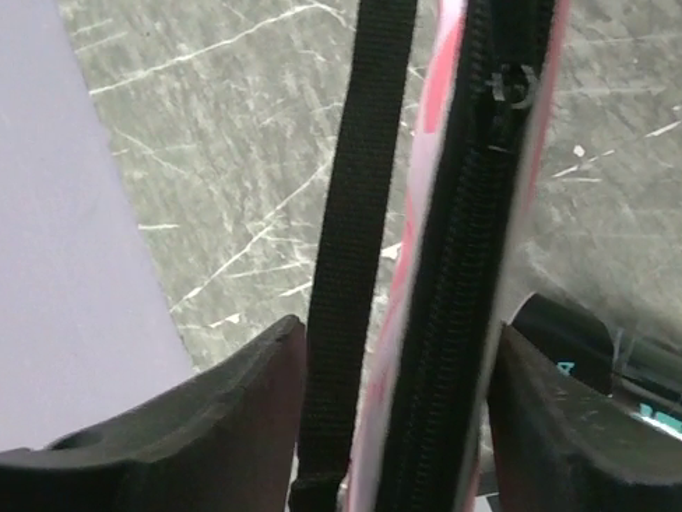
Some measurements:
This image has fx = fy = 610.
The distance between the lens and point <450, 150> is 0.101 m.
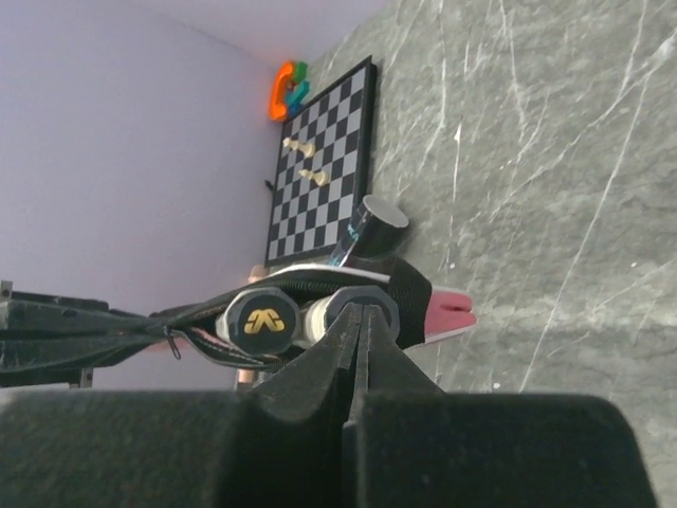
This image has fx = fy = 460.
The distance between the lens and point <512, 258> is 0.448 m.
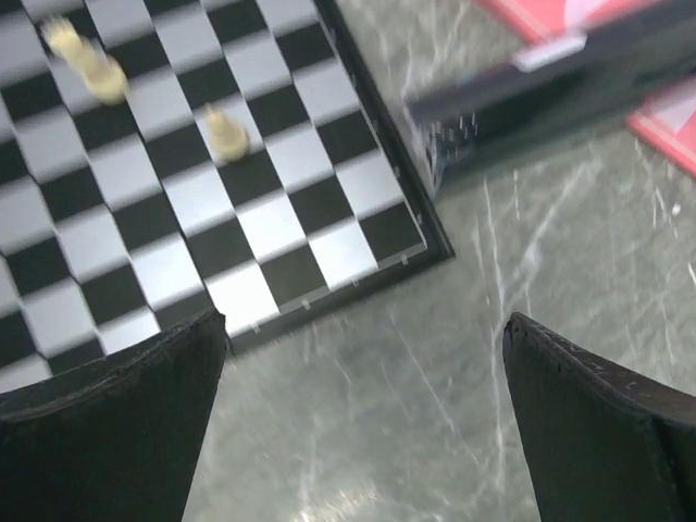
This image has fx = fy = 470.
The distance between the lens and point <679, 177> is 0.340 m.
